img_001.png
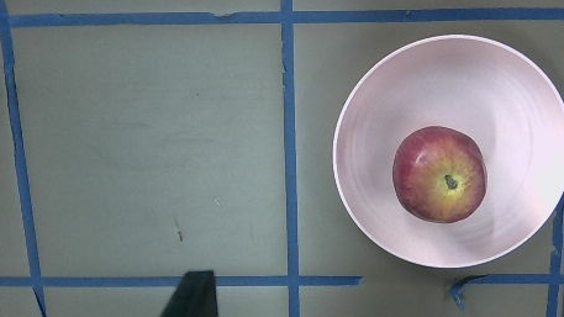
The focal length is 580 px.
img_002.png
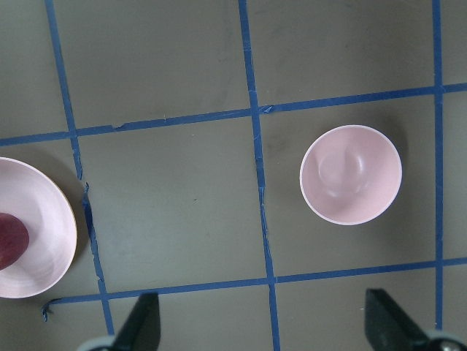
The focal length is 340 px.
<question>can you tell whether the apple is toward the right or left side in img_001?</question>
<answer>right</answer>
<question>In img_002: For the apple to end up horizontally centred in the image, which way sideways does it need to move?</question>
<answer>right</answer>
